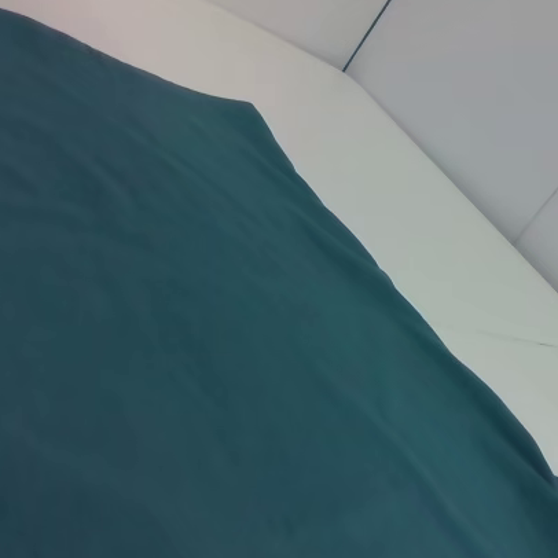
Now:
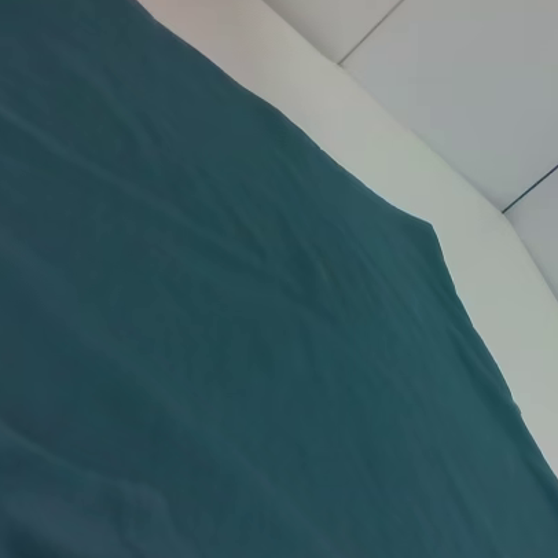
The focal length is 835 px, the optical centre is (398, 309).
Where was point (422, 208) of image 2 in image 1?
[243, 90]
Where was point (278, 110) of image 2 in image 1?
[28, 18]
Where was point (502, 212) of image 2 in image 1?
[342, 70]
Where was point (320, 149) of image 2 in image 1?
[94, 50]
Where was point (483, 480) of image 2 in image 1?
[355, 362]
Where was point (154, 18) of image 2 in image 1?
out of view
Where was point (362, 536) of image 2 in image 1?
[210, 472]
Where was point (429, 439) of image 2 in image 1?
[284, 338]
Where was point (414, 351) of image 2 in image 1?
[252, 248]
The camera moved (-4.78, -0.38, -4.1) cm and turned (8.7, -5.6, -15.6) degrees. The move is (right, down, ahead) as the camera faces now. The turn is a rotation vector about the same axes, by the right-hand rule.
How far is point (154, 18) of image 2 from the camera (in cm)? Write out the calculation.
Same point in image 1: out of view, so can't triangulate
Estimated depth ≈ 58.9 cm
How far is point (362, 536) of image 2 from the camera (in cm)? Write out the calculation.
Same point in image 1: (210, 472)
Lens distortion: small
With the camera's turn undone = (210, 472) rotated by (-8.7, 5.6, 15.6) degrees = (233, 555)
Disparity in x = 233 - 362 = -129 px
Pixels from centre = 233 - 398 = -165 px
Depth = (focal length · move right - pixels from centre · move ahead) / disparity = (835 · (-4.78) - (-165) · (-4.1)) / (-129) = (-3991.3 - 676.5) / (-129) = -4667.8 / (-129) = 36.2 cm
